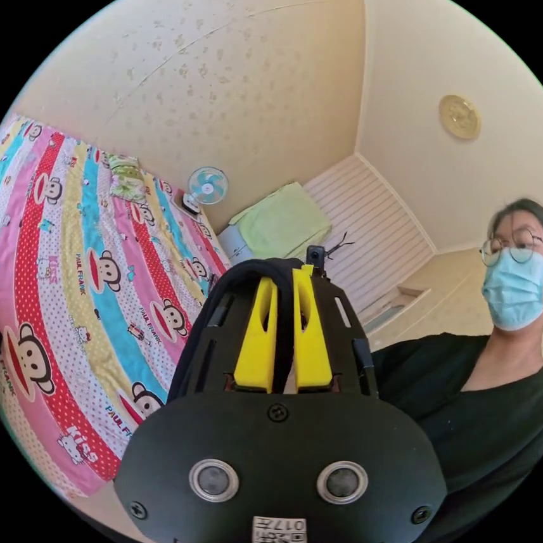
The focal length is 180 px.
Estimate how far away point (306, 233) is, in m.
1.951
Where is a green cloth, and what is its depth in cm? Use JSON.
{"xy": [289, 220], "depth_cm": 196.3}
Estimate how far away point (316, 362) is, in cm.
6.7
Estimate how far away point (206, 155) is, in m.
1.085
